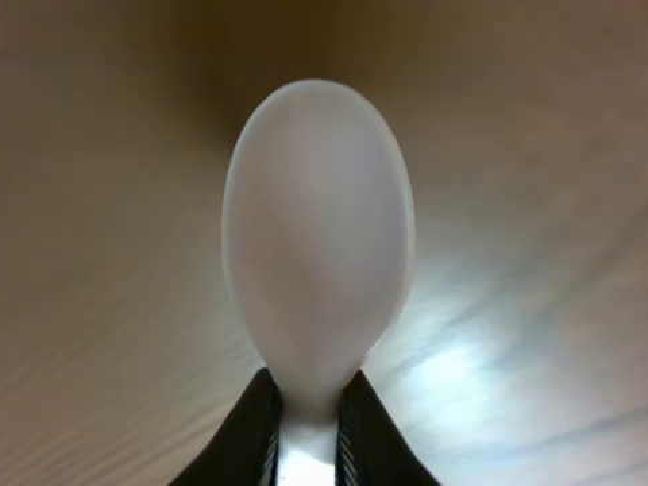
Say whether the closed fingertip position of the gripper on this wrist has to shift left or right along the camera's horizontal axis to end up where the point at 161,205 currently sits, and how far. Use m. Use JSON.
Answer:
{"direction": "left", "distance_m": 0.046}

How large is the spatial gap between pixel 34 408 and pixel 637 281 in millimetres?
217

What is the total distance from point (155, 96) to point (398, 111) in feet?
0.225

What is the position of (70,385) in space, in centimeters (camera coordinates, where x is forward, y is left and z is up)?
(16.0, 9.5, -5.4)

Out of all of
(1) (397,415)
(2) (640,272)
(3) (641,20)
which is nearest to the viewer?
(3) (641,20)

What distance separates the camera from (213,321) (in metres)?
0.148

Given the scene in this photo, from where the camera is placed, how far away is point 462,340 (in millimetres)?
146

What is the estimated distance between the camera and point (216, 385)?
0.157 metres

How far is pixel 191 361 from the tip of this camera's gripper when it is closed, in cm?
7.4

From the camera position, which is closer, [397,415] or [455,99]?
[455,99]

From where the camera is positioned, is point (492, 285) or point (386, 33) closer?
point (386, 33)

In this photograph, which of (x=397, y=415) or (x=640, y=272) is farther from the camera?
(x=397, y=415)

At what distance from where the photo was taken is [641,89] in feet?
0.385

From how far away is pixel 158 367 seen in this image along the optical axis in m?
0.156

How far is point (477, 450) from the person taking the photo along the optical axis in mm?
163

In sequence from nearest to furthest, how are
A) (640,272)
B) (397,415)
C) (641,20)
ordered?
(641,20), (640,272), (397,415)

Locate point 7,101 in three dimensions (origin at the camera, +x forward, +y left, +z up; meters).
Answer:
(0.124, 0.093, 0.042)

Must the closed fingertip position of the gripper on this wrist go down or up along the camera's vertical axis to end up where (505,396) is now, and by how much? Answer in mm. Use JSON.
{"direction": "down", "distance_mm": 19}

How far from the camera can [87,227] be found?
137 millimetres

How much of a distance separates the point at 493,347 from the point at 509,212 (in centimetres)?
4.7

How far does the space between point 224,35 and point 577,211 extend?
111mm

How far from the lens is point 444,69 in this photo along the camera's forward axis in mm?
117

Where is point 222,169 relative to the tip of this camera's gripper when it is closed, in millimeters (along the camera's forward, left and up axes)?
(34, 26, 56)

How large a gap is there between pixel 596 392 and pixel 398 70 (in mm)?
126

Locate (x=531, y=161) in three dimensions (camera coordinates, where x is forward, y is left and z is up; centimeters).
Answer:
(12.5, -5.8, 2.3)

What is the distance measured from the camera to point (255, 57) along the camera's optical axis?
118 mm

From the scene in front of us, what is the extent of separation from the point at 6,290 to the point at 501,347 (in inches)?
6.70
